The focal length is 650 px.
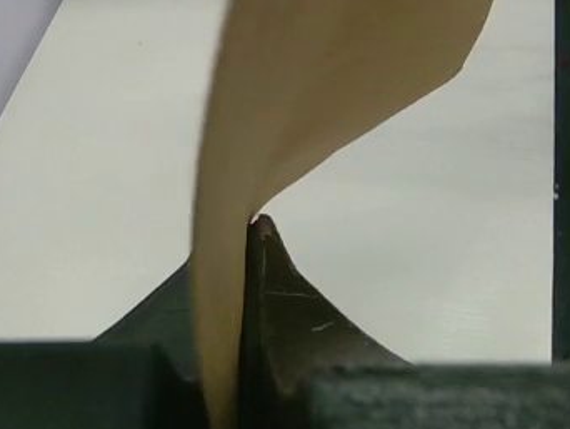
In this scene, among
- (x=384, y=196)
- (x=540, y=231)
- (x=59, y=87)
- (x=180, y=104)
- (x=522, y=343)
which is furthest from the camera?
(x=59, y=87)

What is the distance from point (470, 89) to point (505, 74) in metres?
0.043

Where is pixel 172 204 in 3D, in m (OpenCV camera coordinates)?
(-0.129, -0.012, 0.739)

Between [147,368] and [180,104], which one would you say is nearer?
[147,368]

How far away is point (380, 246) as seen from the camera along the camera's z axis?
659mm

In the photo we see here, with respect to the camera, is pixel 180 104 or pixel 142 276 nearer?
pixel 142 276

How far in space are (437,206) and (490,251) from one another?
0.068 m

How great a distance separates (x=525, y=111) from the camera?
2.297 feet

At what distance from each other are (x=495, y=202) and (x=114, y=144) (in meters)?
0.452

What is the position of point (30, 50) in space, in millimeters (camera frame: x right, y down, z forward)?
(-381, -244, 931)

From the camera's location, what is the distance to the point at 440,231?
654 mm

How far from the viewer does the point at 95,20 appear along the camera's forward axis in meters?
0.934

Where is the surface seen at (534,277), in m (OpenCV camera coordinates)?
(0.224, 0.056, 0.613)

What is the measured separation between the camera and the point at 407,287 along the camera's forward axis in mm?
633

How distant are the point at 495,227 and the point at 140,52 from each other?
0.521 m

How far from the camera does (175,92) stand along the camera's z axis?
0.825 metres

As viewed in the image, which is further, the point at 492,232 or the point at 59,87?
the point at 59,87

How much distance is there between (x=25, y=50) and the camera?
923 mm

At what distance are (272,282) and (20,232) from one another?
734 millimetres

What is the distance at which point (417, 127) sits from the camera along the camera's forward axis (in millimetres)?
719

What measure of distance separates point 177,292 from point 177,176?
66.9cm

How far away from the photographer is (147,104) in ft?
2.710

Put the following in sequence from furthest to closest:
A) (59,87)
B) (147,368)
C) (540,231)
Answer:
(59,87)
(540,231)
(147,368)
